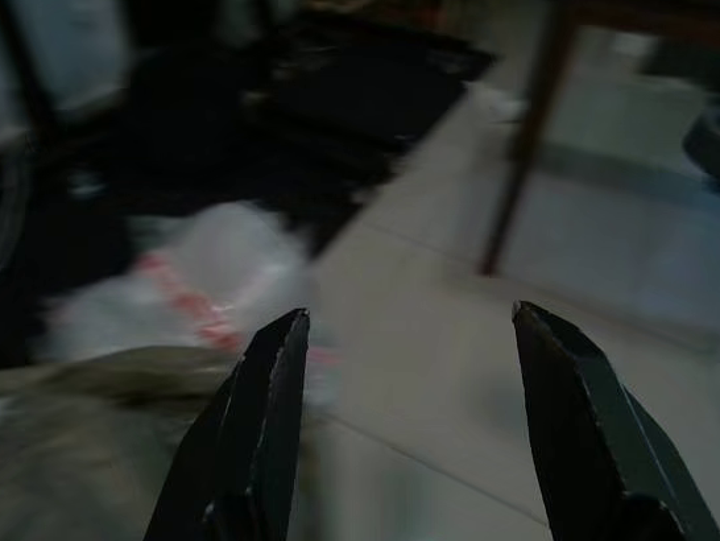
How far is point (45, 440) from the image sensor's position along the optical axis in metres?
0.448

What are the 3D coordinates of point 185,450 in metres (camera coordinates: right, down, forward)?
(-0.025, 0.025, 0.078)

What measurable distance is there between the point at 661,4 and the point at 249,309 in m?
0.795

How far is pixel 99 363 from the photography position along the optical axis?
0.604 metres

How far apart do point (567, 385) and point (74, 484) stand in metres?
0.462

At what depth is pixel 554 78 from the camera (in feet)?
3.071

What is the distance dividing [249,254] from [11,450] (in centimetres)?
52.0

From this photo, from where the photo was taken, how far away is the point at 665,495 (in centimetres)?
6.6

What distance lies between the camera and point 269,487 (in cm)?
7.5

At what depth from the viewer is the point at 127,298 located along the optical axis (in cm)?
87.4

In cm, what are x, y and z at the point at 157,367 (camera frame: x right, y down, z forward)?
(-22.5, 10.7, 61.0)

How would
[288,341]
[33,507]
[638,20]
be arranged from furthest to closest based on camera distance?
1. [638,20]
2. [33,507]
3. [288,341]

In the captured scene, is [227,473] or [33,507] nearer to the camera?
[227,473]

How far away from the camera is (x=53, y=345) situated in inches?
34.12

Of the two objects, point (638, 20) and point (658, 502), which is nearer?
point (658, 502)

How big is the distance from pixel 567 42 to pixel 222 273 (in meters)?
0.692

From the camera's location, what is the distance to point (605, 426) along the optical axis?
7.4cm

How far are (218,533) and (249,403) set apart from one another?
0.017 metres

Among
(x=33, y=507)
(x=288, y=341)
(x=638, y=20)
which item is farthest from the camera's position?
(x=638, y=20)

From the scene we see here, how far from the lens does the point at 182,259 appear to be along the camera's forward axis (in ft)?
3.074

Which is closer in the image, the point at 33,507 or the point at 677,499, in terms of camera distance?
the point at 677,499

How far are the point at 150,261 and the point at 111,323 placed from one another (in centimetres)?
15.4

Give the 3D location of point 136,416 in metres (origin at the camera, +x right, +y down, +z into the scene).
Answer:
(-0.202, 0.132, 0.499)
